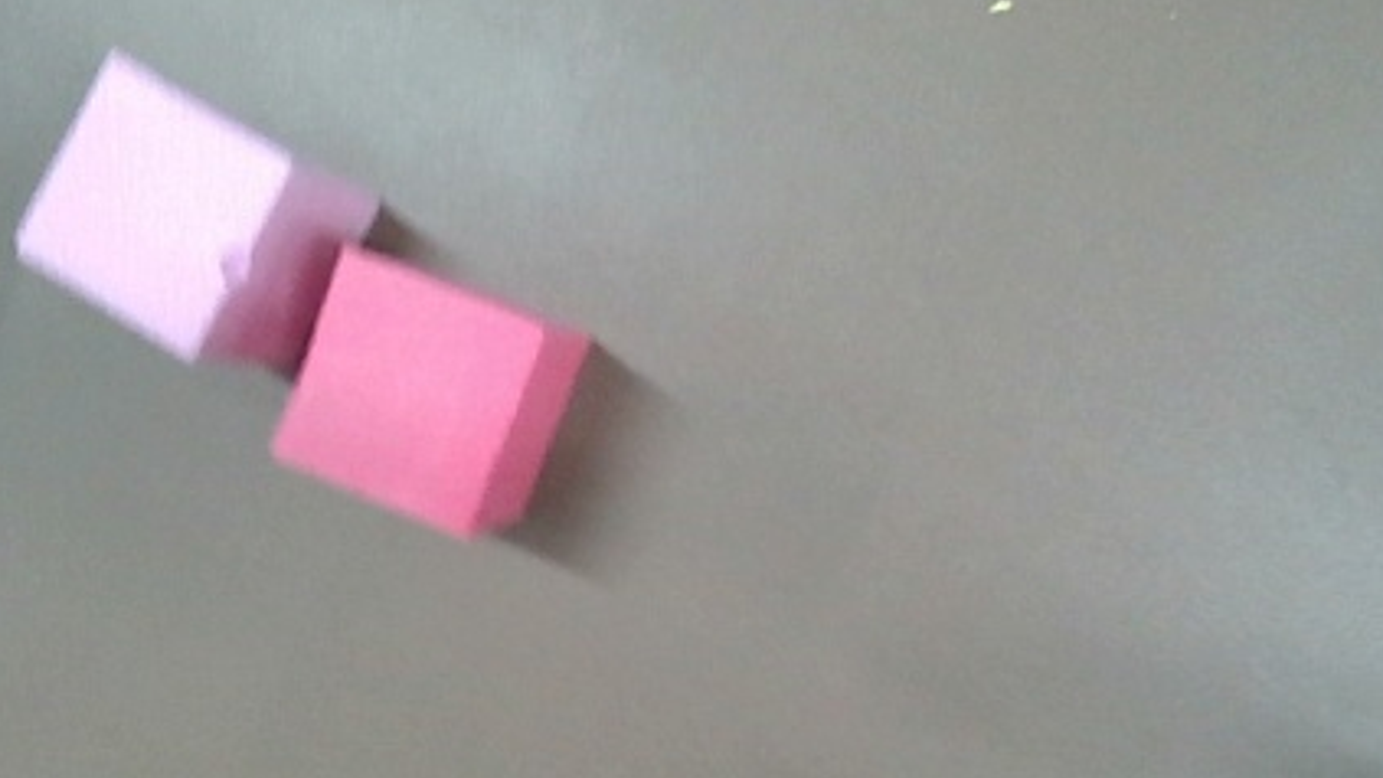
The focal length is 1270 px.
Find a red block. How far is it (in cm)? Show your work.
Location: (429, 390)
Edges: (387, 507), (471, 291)
Size in the image = sqrt((471 - 387)^2 + (507 - 291)^2) = 232 px
Real size ≈ 6.2 cm
Depth = focal length * real size / size in the image = 1270 * 6.2 / 232 = 33.9 cm
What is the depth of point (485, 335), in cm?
33.3
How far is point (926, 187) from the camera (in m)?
0.375
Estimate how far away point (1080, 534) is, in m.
0.378
